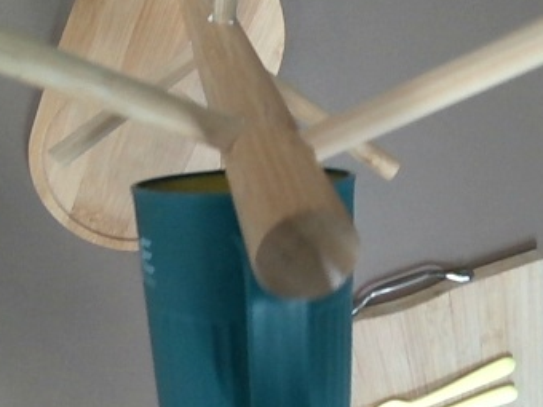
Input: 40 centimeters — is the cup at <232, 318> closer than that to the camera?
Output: yes
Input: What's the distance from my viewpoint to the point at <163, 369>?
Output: The point at <163, 369> sits about 21.6 centimeters away.
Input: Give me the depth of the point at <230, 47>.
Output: Roughly 23.7 centimeters.
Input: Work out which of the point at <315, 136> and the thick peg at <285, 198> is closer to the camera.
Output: Looks like the thick peg at <285, 198>.
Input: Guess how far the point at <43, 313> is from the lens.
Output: It's roughly 47.5 centimeters from the lens.
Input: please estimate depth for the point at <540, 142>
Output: Its depth is about 48.5 centimeters.
